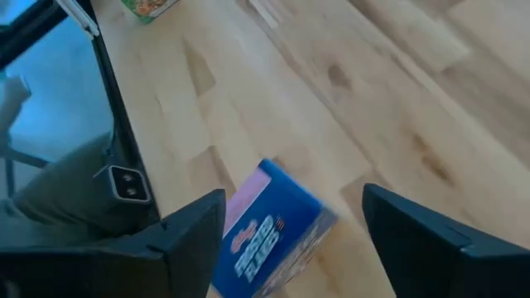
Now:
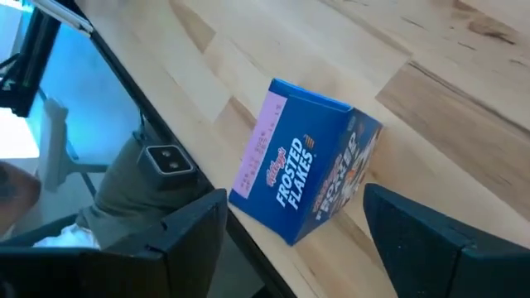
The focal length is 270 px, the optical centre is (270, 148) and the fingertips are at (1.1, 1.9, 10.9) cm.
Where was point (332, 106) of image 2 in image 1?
[309, 201]
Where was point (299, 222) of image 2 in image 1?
[250, 294]
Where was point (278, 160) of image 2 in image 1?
[248, 230]
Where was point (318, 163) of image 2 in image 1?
[282, 244]
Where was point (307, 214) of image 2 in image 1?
[259, 288]
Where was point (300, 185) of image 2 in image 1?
[260, 259]
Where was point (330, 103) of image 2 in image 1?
[307, 196]
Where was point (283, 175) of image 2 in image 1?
[248, 246]
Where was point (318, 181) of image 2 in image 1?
[277, 260]
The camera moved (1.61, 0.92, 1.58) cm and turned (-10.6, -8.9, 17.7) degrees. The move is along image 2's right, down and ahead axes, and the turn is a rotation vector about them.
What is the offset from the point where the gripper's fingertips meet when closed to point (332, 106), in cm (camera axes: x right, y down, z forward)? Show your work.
In image 1: (309, 201)
Lens distortion: small
Without the rotation = (309, 201) rotated by (10.6, 8.9, -17.7) degrees = (359, 131)
Disparity in x = 359 - 332 = 27 px
Pixels from centre = 359 - 270 = 89 px
Depth = (focal length * move right - pixels from centre * move ahead) / disparity = (270 * 1.61 - 89 * 1.58) / 27 = (434.7 - 140.62) / 27 = 294.08 / 27 = 10.9 cm
Right of the camera = (x - centre x) * depth / focal length = (332 - 270) * 10.9 / 270 = 2.5 cm
Down from the camera = (y - centre y) * depth / focal length = (106 - 148) * 10.9 / 270 = -1.7 cm
From the fingertips = (right, down, depth) - fingertips = (2.5, -1.7, 10.9) - (1.1, 1.9, 10.9) = (1.4, -3.6, 0.0) cm
Between the fingers? no
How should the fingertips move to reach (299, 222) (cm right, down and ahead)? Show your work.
In image 1: (250, 294)
Lens distortion: small
Without the rotation = (250, 294) rotated by (10.6, 8.9, -17.7) degrees = (327, 230)
Disparity in x = 327 - 299 = 28 px
Pixels from centre = 327 - 270 = 57 px
Depth = (focal length * move right - pixels from centre * move ahead) / disparity = (270 * 1.61 - 57 * 1.58) / 28 = (434.7 - 90.06) / 28 = 344.64 / 28 = 12.3 cm
Right of the camera = (x - centre x) * depth / focal length = (299 - 270) * 12.3 / 270 = 1.3 cm
Down from the camera = (y - centre y) * depth / focal length = (222 - 148) * 12.3 / 270 = 3.4 cm
From the fingertips = (right, down, depth) - fingertips = (1.3, 3.4, 12.3) - (1.1, 1.9, 10.9) = (0.2, 1.5, 1.4) cm
Between the fingers? no
